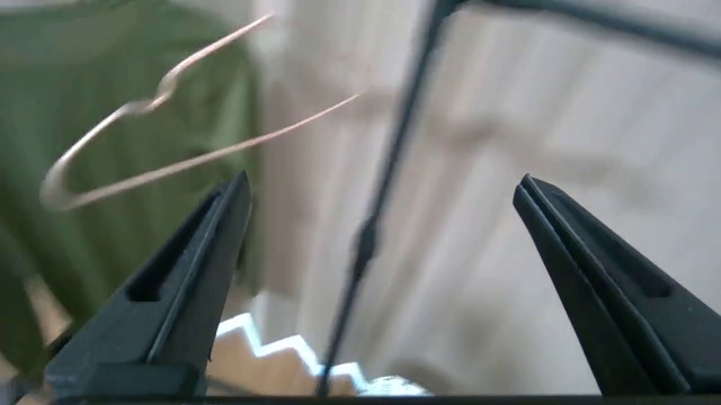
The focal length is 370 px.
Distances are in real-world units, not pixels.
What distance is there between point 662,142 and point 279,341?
1055mm

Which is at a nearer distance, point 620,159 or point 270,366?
point 620,159

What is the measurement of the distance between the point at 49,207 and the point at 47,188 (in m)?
0.04

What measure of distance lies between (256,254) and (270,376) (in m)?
0.45

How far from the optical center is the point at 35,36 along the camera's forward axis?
41.3 cm

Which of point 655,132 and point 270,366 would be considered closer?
point 655,132

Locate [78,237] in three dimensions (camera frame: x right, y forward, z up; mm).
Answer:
(-462, 593, -56)

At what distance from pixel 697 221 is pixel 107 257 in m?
1.03

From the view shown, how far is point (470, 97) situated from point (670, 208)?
1.309ft

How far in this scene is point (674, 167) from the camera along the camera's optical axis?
23.18 inches

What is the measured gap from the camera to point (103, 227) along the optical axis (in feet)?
1.99

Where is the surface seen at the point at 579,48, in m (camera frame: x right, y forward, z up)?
(0.320, 0.522, 0.225)

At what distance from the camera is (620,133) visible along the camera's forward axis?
58.9 cm

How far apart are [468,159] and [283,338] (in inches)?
31.82

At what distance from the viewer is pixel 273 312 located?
105.6 centimetres

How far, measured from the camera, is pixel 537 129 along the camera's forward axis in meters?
0.61

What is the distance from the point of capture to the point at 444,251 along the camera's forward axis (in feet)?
2.67

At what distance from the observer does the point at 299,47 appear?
0.57 m

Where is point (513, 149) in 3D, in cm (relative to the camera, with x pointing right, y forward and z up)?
(27.2, 63.9, 9.7)

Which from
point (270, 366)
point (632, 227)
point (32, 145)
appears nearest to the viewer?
point (32, 145)

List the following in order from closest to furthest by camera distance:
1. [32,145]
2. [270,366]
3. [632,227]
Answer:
[32,145] < [632,227] < [270,366]

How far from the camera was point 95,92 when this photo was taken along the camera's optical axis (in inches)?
18.94

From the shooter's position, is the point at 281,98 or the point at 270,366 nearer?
the point at 281,98
